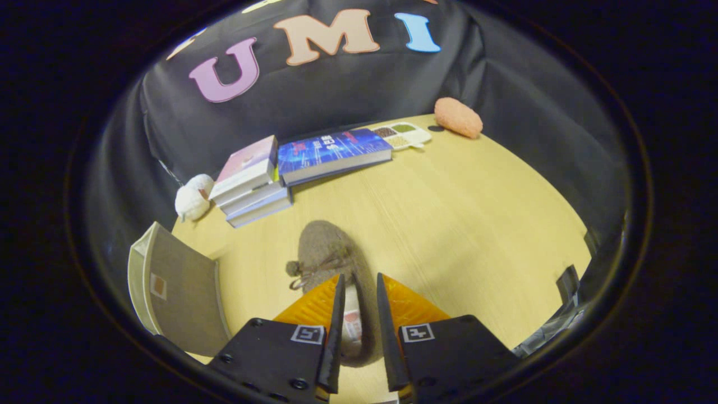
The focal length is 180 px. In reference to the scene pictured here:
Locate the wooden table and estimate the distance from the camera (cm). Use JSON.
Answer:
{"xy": [477, 224], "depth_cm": 29.3}

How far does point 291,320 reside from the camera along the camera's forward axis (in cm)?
7.6

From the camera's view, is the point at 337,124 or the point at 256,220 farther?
the point at 337,124

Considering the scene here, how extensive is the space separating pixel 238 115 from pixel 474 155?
879mm

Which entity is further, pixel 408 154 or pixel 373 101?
pixel 373 101

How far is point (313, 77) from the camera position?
1.680 feet

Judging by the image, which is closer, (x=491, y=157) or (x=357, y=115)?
(x=491, y=157)

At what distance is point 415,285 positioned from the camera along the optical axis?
0.783 feet

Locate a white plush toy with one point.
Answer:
(192,199)

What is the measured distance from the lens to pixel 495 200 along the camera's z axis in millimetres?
325

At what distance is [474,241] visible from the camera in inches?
10.65

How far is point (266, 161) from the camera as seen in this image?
36.5cm

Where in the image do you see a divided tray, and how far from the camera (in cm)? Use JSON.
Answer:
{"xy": [404, 135], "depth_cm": 52.5}

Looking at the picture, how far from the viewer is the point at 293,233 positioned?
1.121 ft

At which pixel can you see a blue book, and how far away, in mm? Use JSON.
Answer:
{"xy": [331, 154], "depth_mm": 411}

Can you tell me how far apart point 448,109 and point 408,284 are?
60.2 centimetres

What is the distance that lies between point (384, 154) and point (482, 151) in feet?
1.04

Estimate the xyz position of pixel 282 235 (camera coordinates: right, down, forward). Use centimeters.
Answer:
(-16.4, 6.1, 34.2)

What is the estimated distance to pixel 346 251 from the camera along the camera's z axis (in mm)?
225

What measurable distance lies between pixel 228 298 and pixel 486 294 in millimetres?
457

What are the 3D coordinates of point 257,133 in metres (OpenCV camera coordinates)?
(-0.453, -0.370, 0.628)
